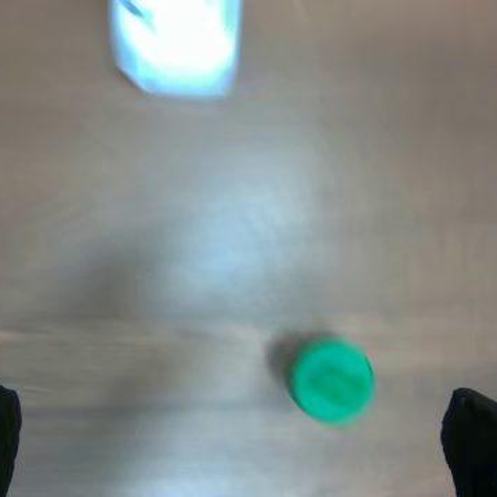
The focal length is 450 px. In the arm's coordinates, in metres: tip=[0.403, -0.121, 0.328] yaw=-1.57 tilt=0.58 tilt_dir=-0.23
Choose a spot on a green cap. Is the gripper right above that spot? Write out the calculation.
Green cap: pixel (332, 372)
Spot straight below the gripper: (169, 321)
Error right in the picture ≈ 0.126 m
Error up in the picture ≈ -0.034 m
Picture right, in the arm's axes = (cos(yaw), sin(yaw)) = (cos(-1.57), sin(-1.57)) = (0.001, -1.000)
Picture up, in the arm's axes = (-sin(yaw), cos(yaw)) = (1.000, 0.001)
Move = error right × picture right + error up × picture up = 0.126 × (0.001, -1.000) + (-0.034) × (1.000, 0.001) = (-0.034, -0.126) m
Goal = tip + move = (0.403, -0.121) + (-0.034, -0.126) = (0.369, -0.247) m
Length of the move = √((-0.034)² + (-0.126)²) = 0.131 m
Lined up (within 0.02 m)? 0.131 ≥ 0.02, so no
